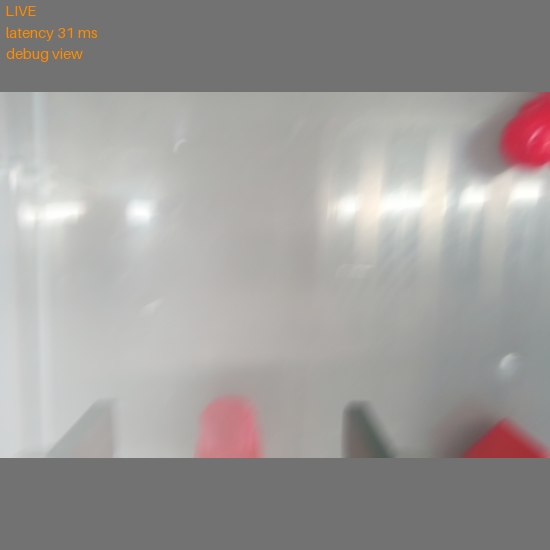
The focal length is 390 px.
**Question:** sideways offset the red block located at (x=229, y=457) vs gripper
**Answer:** left by 0.001 meters

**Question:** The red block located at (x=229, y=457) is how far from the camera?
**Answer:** about 0.178 meters

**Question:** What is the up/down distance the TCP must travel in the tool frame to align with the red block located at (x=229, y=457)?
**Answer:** down by 0.020 meters

